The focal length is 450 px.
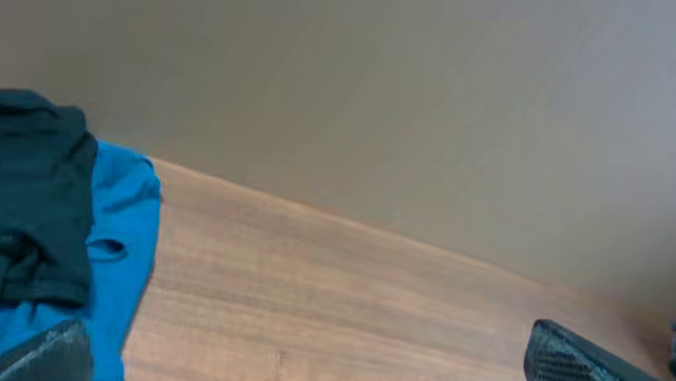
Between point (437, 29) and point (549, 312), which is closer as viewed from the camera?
point (437, 29)

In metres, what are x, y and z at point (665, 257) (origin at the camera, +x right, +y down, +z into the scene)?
(0.535, 0.108, 0.762)

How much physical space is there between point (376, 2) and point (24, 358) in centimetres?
52.1

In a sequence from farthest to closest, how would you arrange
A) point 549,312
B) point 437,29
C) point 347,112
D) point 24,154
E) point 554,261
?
point 554,261 > point 549,312 > point 347,112 > point 437,29 > point 24,154

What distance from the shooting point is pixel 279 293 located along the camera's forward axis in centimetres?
46.8

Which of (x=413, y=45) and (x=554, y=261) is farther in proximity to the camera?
(x=554, y=261)

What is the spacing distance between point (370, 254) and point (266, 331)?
0.757 ft

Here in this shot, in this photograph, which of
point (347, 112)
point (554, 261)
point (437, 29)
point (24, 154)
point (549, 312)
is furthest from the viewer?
point (554, 261)

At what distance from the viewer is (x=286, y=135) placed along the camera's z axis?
59.9 centimetres

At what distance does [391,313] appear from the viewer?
51.7cm

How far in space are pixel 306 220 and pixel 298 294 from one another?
0.16 m

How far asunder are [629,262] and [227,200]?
0.66 metres

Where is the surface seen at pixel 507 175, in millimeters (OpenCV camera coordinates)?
(243, -22, 659)

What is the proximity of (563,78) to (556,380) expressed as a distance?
0.59 metres

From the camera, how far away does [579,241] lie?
0.73 meters

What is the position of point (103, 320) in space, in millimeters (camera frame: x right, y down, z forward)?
(-182, 101, 337)

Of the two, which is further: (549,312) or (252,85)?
(549,312)

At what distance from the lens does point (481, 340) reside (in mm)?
546

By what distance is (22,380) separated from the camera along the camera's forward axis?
0.232 ft

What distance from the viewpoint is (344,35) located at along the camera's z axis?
53.7cm

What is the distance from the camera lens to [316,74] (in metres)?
0.56

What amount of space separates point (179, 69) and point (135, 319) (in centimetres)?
31.5

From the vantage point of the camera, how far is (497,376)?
1.637ft
